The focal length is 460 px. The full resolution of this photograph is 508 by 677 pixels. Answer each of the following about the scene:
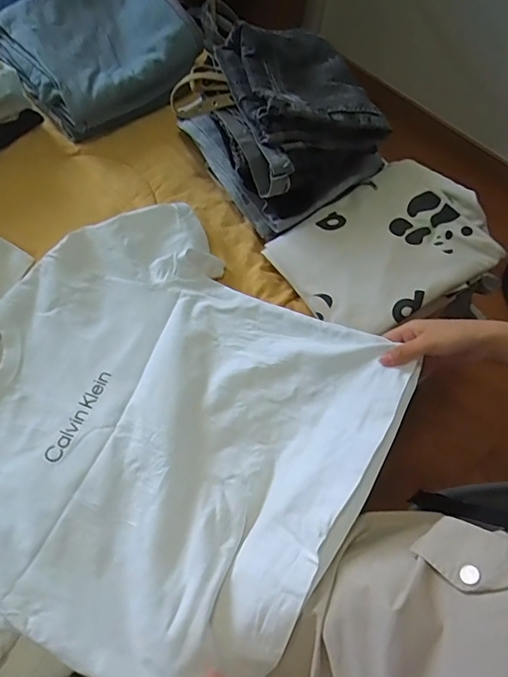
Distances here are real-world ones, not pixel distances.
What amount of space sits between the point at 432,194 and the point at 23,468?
61.6cm

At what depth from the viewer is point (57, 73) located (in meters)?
0.711

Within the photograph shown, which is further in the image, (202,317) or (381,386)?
(202,317)

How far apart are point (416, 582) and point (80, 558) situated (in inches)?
13.39

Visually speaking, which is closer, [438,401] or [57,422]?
[57,422]

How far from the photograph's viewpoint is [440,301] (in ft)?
2.008

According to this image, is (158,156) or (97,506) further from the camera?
(158,156)

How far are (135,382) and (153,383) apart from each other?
27 mm

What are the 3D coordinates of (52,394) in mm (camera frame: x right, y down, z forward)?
(-249, 69, 572)

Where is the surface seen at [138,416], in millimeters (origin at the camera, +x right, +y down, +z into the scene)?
(-138, 94, 558)

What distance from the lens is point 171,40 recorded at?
0.767 metres

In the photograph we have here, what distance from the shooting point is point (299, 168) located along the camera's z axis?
24.01 inches

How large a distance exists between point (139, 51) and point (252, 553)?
777 millimetres

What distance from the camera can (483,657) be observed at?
360 millimetres

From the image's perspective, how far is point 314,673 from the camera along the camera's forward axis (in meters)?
0.444

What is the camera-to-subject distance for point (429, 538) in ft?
1.427

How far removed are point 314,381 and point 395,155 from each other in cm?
135.7

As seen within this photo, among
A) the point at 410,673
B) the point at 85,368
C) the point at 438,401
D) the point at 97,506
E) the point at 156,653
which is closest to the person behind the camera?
the point at 410,673

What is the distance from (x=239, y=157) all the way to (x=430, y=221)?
0.264m

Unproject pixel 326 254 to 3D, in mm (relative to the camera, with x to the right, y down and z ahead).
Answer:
(96, -113, 617)

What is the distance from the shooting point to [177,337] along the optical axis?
0.592 m

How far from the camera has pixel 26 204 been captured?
701 mm

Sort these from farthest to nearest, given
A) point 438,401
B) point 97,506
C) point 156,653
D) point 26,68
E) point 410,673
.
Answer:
point 438,401, point 26,68, point 97,506, point 156,653, point 410,673
